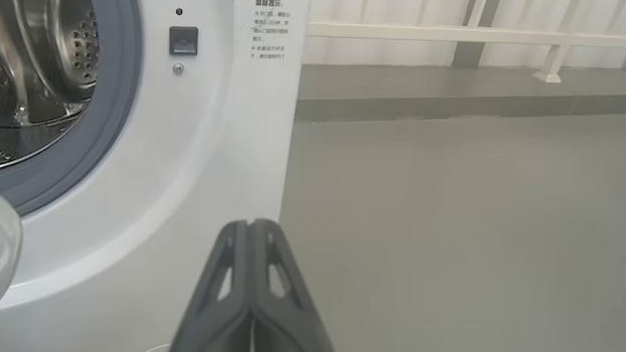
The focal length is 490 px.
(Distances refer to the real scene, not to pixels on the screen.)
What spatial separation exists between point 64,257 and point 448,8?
1.343 m

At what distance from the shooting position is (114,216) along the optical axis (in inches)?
16.18

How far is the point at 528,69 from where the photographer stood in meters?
1.677

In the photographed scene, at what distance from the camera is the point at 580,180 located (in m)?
1.235

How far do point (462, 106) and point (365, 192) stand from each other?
0.594 m

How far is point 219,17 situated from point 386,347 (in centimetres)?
53.8

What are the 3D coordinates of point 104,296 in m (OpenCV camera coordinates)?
(-0.186, 0.110, 0.434)

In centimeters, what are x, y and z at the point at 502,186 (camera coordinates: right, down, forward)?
(42.2, 2.3, 115.5)

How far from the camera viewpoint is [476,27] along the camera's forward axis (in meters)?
1.504

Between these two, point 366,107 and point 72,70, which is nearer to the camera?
point 72,70

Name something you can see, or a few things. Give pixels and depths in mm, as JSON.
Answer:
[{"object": "white railing", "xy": [574, 40], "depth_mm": 1543}]

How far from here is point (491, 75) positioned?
1.606 m

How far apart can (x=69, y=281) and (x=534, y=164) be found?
45.40 inches

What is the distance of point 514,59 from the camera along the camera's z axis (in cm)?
165.3

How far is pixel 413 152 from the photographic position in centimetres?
123.5

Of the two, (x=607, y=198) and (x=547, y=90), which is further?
(x=547, y=90)

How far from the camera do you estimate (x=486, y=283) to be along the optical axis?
866mm

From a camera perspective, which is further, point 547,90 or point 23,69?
point 547,90
